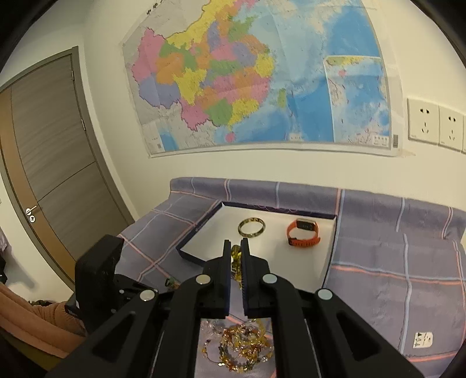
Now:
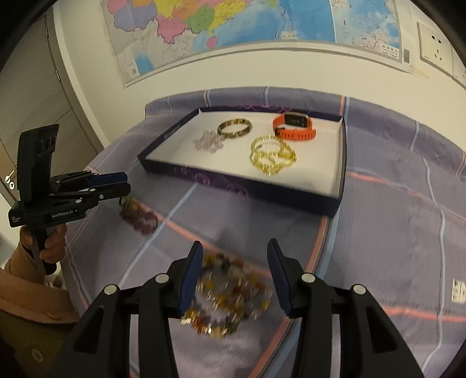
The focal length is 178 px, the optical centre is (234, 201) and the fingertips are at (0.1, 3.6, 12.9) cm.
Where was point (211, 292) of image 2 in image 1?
[238, 348]
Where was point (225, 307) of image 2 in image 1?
[246, 356]
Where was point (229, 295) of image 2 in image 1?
[249, 349]
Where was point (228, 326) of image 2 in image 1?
[247, 366]
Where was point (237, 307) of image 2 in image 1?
[253, 356]
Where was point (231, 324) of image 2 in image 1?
[250, 365]
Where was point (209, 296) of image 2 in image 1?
[236, 350]
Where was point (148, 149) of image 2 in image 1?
[184, 241]
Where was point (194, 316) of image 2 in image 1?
[227, 361]
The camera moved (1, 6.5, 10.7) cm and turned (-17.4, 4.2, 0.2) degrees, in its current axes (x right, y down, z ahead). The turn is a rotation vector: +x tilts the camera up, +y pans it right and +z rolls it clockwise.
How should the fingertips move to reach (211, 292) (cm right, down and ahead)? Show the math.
In image 1: (238, 348)
Lens distortion: too large to triangulate
Depth ≈ 13.6 cm
Right of the camera ≈ -1.9 cm
Down from the camera ≈ 7.7 cm
Offset = (right, down, depth) - fingertips = (-1.9, 7.7, 13.6) - (0.1, 3.6, 12.9) = (-2.0, 4.1, 0.7) cm
Would closing now pinch that exact spot? no
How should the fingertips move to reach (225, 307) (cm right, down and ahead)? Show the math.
In image 1: (246, 356)
Lens distortion: too large to triangulate
Depth ≈ 12.4 cm
Right of the camera ≈ -0.7 cm
Down from the camera ≈ 8.4 cm
Offset = (right, down, depth) - fingertips = (-0.7, 8.4, 12.4) - (0.1, 3.6, 12.9) = (-0.8, 4.8, -0.5) cm
Would closing now pinch that exact spot? no
